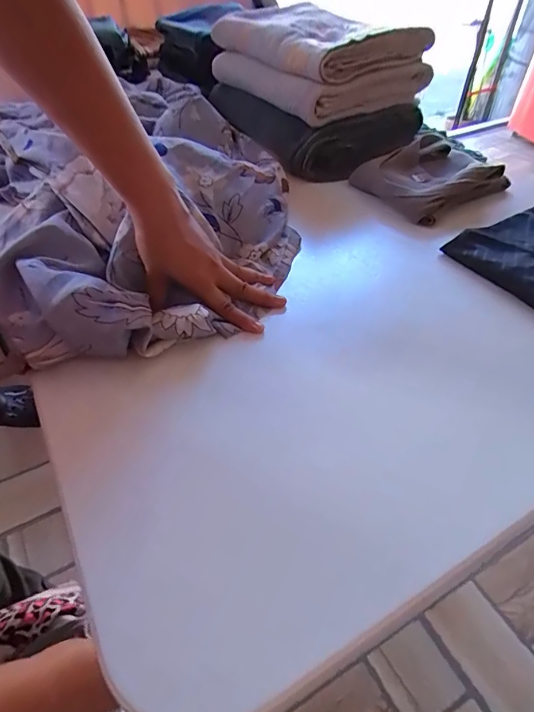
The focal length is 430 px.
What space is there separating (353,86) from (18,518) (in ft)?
3.77

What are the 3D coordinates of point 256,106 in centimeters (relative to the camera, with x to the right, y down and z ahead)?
(-1.7, -43.4, 74.5)

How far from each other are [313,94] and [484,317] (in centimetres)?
41.0

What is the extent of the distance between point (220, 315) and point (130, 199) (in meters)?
0.13

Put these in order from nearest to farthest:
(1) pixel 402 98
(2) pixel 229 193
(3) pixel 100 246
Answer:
(3) pixel 100 246 → (2) pixel 229 193 → (1) pixel 402 98

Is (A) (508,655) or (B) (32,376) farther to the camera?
(A) (508,655)

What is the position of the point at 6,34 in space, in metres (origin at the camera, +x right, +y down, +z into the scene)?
(-0.193, -0.238, 0.316)

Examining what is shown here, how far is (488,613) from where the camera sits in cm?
90.2

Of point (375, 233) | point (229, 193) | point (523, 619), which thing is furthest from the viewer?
point (523, 619)

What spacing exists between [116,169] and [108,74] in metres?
0.07

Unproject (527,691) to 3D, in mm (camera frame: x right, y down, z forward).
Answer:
(497, 640, 817)

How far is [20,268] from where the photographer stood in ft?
1.29

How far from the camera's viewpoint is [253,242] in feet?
1.68

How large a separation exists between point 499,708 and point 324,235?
932 mm

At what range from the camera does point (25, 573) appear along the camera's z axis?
82.8 cm

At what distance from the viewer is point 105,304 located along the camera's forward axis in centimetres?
37.5

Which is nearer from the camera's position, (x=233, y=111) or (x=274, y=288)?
(x=274, y=288)

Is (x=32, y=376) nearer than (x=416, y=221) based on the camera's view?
Yes

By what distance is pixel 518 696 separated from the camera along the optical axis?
2.671 ft

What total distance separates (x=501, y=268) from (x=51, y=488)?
3.632 feet

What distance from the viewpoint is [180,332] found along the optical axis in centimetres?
40.7

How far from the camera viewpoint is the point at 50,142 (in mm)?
486

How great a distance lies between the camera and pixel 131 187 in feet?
1.24
